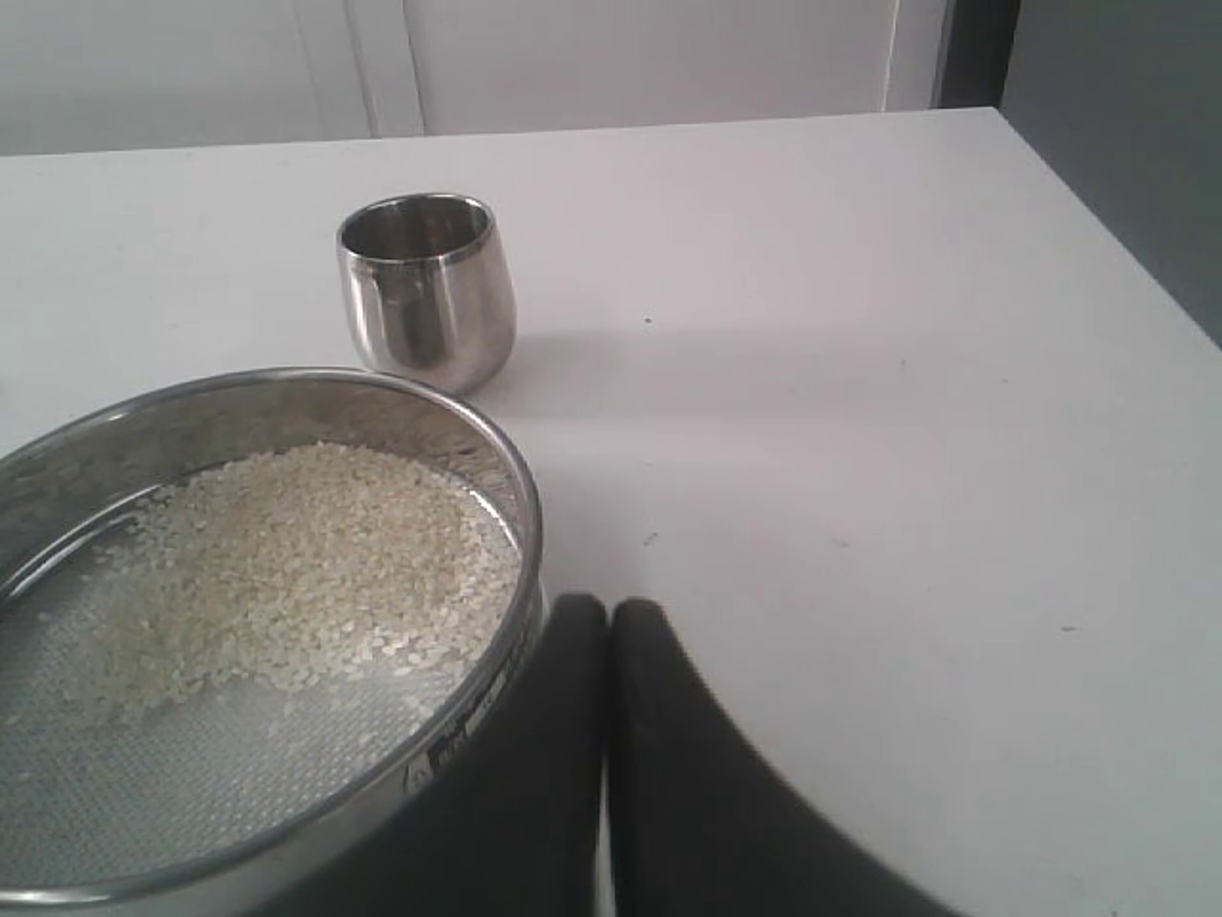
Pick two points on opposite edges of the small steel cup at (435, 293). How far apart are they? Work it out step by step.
Real size: about 7.2 cm
Edge pixels: (348, 308), (510, 281)
Size in the image = sqrt((510 - 348)^2 + (308 - 281)^2) = 164 px
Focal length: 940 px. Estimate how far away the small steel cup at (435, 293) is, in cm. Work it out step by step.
Distance from the camera = focal length * real size / size in the image = 940 * 7.2 / 164 = 41.3 cm
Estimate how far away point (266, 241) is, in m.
0.587
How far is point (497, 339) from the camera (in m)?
0.426
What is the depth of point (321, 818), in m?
0.203
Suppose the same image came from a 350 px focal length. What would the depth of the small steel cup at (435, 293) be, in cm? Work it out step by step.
Distance from the camera = focal length * real size / size in the image = 350 * 7.2 / 164 = 15.4 cm
